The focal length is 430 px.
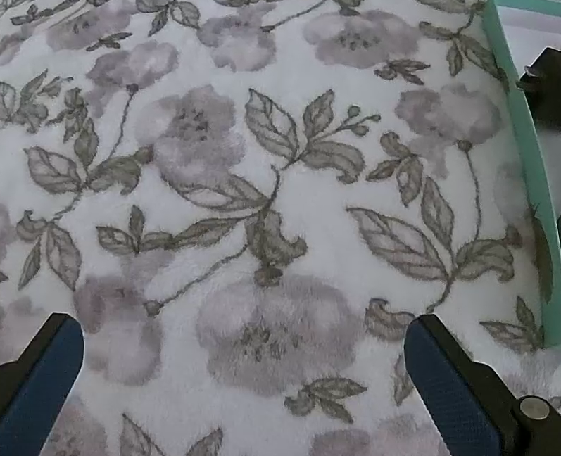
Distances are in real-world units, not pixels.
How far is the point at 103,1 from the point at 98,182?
0.600ft

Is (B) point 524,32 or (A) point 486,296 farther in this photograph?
(B) point 524,32

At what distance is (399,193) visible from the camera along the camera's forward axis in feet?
0.735

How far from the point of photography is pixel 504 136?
0.231 m

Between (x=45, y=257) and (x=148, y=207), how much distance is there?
69 mm

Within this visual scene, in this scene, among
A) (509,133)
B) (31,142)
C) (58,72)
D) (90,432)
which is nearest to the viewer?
(90,432)

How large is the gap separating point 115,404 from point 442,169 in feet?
0.695

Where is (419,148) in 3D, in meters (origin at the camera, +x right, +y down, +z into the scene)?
(0.079, -0.044, 0.233)

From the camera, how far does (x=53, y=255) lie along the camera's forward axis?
0.223m

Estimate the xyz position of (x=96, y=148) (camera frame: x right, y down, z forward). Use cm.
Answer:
(-11.4, -4.9, 24.8)

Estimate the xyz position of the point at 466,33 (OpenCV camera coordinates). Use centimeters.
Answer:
(13.4, -13.4, 26.3)

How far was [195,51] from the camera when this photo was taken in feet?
0.894

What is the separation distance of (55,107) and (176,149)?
106mm

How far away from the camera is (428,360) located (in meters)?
0.102

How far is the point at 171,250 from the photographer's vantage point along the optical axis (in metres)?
0.220

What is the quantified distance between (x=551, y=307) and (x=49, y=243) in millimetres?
272

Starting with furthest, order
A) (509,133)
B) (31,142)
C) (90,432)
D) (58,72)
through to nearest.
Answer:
(58,72) → (31,142) → (509,133) → (90,432)

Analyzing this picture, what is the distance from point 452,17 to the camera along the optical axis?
0.268 m

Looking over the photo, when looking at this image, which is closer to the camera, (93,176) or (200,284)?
(200,284)

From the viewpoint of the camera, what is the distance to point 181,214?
228mm

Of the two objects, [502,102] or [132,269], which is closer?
[132,269]

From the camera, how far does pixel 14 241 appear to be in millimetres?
228

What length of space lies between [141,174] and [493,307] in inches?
8.06
